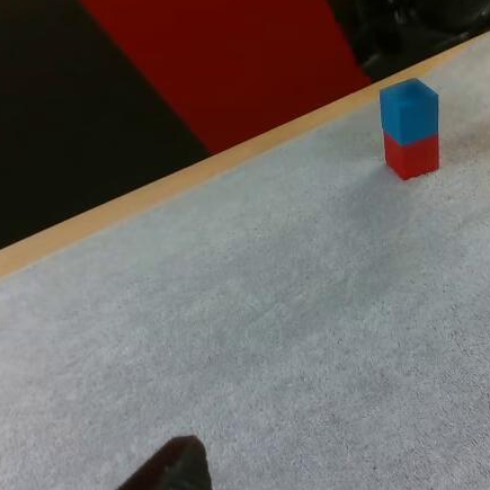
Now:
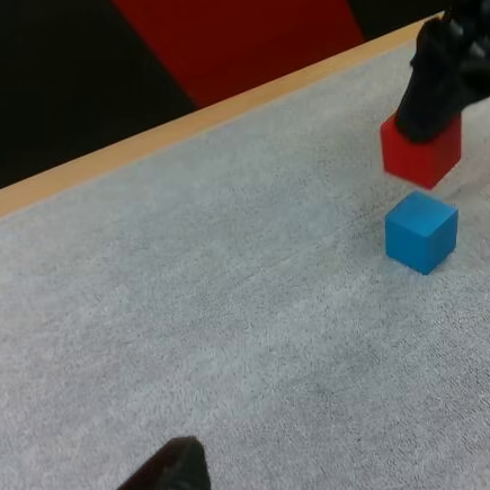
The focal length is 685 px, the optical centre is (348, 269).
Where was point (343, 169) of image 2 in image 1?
[351, 206]
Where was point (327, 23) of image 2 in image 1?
[334, 68]
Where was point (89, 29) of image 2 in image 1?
[106, 84]
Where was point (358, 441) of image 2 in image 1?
[374, 469]
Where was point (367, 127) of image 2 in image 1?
[374, 165]
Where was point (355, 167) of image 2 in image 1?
[363, 203]
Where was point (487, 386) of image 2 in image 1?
out of view
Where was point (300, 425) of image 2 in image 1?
[316, 455]
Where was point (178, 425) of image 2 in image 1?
hidden
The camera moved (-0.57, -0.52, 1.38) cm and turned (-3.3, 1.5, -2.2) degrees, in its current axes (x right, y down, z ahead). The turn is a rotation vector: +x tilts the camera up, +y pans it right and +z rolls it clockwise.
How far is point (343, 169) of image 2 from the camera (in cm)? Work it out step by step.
Match in image 1: (351, 206)
Lens distortion: small
Corrected for the turn = (351, 206) rotated by (3.3, -1.5, 2.2) degrees = (336, 166)
Shift in x = 336 - 343 = -7 px, too small to triangulate
Estimated depth: about 59.2 cm
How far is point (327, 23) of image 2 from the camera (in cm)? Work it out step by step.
Match in image 1: (334, 68)
Lens distortion: small
Corrected for the turn = (334, 68) rotated by (3.3, -1.5, 2.2) degrees = (324, 23)
Shift in x = 324 - 327 = -3 px, too small to triangulate
Estimated depth: about 104.9 cm
